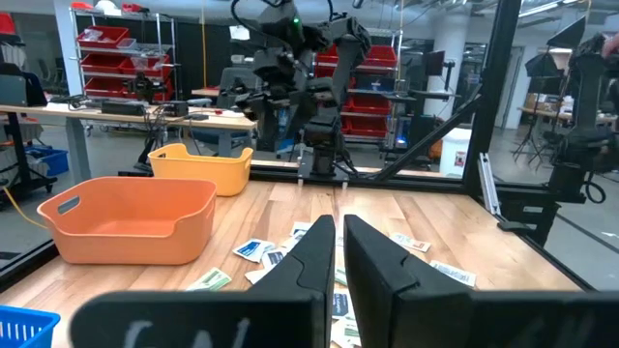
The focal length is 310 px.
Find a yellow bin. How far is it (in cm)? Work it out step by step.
Position in the image: (177, 164)
Edge pixels: (152, 166), (249, 173)
Apparent span = √((249 - 152)² + (173 - 166)²) = 97 px
Physical span ≈ 19.2 cm
Depth = focal length × physical span / apparent span = 310 × 19.2 / 97 = 61.4 cm
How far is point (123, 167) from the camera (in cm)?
310.4
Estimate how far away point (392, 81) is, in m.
4.388
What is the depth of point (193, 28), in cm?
447.8
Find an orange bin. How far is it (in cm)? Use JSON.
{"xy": [123, 220], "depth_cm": 50.9}
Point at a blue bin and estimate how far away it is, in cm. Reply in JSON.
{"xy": [26, 329], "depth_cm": 25.5}
